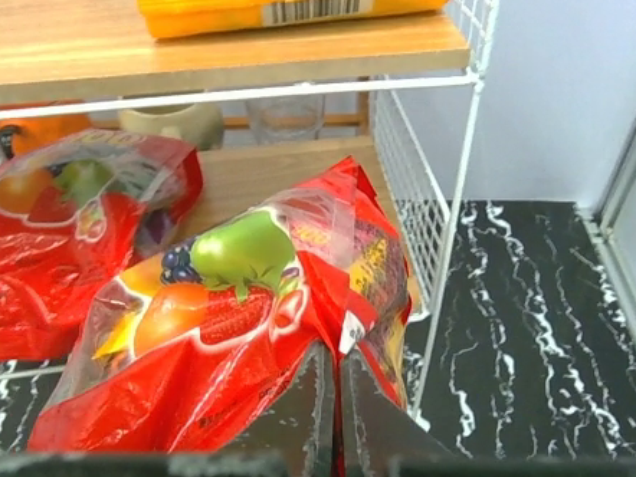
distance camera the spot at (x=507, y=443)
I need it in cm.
53.1 centimeters

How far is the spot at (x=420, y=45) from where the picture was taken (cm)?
23.5 centimeters

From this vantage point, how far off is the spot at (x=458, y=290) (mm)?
678 millimeters

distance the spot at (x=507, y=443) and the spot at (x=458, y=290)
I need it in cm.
20.2 centimeters

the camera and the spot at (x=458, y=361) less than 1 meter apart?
Yes

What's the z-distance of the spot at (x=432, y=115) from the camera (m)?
0.720 meters

